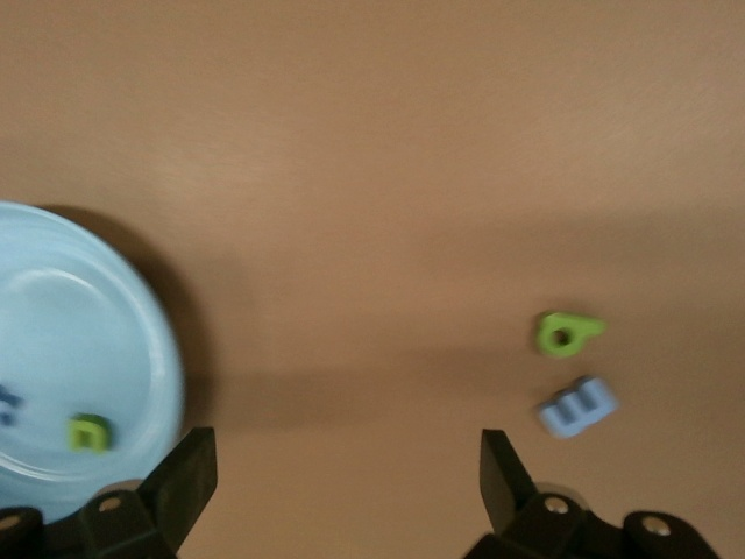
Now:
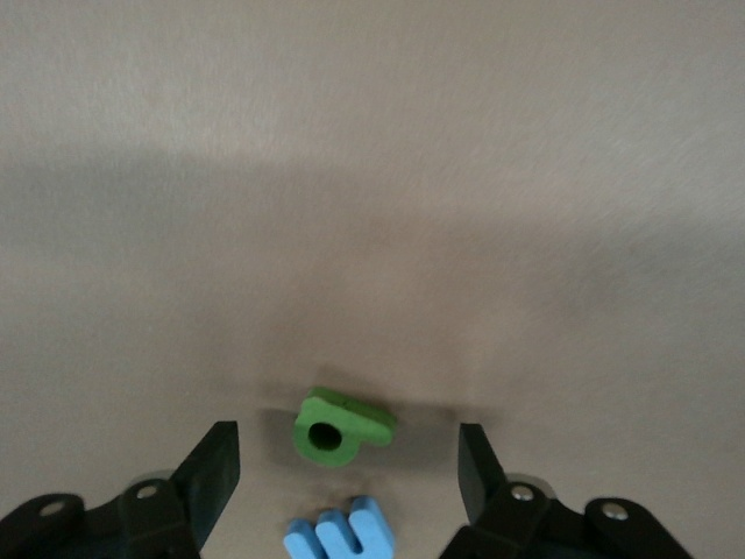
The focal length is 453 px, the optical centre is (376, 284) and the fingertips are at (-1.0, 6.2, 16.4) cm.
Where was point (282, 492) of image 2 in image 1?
[532, 385]
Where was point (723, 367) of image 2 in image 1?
out of view
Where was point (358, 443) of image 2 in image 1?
[585, 335]
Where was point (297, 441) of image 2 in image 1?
[541, 345]
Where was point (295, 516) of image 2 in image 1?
[541, 400]
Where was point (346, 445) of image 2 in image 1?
[576, 339]
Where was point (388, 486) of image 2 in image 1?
[602, 363]
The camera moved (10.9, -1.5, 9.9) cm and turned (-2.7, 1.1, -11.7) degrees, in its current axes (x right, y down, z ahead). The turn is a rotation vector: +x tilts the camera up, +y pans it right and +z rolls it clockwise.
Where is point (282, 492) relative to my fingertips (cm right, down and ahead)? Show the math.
Match in image 1: (532, 385)
Lens distortion: small
Corrected for the turn = (532, 385) rotated by (2.7, -1.1, 11.7) degrees = (500, 390)
Parallax in x = 500 − 282 = 218 px
Pixels from centre = 500 − 376 = 124 px
Depth = (focal length × move right − pixels from centre × move ahead) ÷ parallax = (453 × 10.9 − 124 × 9.9) ÷ 218 = (4937.7 − 1227.6) ÷ 218 = 3710.1 ÷ 218 = 17.0 cm
Right of the camera = (x − centre x) × depth ÷ focal length = (282 − 376) × 17.0 ÷ 453 = -3.5 cm
Down from the camera = (y − centre y) × depth ÷ focal length = (492 − 284) × 17.0 ÷ 453 = 7.8 cm
From the fingertips = (right, down, depth) − fingertips = (-3.5, 7.8, 17.0) − (-1.0, 6.2, 16.4) = (-2.5, 1.6, 0.6) cm
Is that point where the fingertips would close? maybe
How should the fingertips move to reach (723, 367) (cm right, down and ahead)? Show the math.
Match in image 1: out of view, so can't triangulate
Estimated depth ≈ 14.5 cm
Right of the camera ≈ 11.3 cm
Down from the camera ≈ 2.7 cm
From the fingertips = (right, down, depth) − fingertips = (11.3, 2.7, 14.5) − (-1.0, 6.2, 16.4) = (12.3, -3.5, -1.9) cm
Is that point where the fingertips would close? no
